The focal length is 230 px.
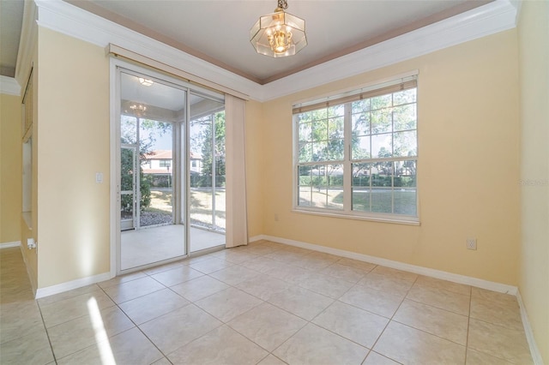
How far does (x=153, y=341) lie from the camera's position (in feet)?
5.32

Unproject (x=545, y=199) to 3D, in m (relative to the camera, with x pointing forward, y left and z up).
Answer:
(1.37, -1.61, -0.10)

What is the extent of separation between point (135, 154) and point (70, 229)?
1.12 m

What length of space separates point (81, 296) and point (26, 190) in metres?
2.45

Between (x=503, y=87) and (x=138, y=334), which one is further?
(x=503, y=87)

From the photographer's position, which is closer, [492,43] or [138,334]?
[138,334]

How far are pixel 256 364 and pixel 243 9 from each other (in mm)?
3239

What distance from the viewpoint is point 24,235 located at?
132 inches

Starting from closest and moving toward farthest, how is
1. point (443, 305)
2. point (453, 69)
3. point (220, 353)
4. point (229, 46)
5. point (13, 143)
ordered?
1. point (220, 353)
2. point (443, 305)
3. point (453, 69)
4. point (229, 46)
5. point (13, 143)

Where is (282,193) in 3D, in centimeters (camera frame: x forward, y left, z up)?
(423, -15, -20)

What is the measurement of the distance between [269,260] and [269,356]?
1.80 meters

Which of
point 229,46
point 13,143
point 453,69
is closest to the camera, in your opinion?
point 453,69

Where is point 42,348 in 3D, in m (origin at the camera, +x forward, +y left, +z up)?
(1.56, 1.56, -1.11)

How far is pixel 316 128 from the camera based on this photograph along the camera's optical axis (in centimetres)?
386

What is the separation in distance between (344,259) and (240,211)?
1.85 meters

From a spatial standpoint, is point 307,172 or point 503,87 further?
point 307,172

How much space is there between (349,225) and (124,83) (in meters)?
3.57

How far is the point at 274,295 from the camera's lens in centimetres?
229

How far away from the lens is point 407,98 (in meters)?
2.95

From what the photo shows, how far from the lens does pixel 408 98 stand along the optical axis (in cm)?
294

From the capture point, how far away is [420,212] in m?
2.80

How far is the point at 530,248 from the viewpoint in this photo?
177 centimetres

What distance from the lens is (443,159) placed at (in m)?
2.63
